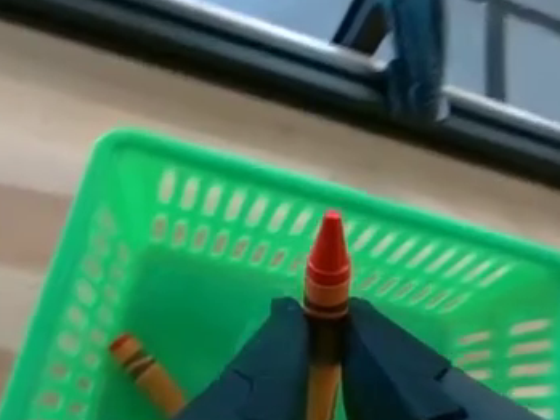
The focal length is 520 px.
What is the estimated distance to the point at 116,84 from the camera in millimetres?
213

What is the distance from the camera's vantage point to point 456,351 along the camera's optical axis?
0.641ft

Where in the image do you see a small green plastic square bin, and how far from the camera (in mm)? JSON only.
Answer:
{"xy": [241, 282], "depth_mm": 190}

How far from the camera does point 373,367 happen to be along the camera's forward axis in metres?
0.078

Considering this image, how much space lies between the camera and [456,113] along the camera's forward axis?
0.234 m

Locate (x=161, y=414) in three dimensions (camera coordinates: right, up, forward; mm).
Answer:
(-38, -66, 165)

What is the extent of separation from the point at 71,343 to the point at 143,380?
3.6 centimetres

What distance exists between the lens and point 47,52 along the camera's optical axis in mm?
211

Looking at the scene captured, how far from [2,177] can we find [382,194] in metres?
0.149

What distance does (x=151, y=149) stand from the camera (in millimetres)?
143

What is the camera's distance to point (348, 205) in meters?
0.155

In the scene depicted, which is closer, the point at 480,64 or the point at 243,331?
the point at 243,331

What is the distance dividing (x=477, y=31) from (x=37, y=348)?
5.834ft

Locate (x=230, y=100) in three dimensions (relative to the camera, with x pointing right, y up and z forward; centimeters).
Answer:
(-2.1, 4.7, 22.5)

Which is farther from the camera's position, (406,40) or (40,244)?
(406,40)

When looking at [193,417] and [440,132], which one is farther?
[440,132]

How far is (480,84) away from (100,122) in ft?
5.073

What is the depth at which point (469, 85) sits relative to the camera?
1.541m
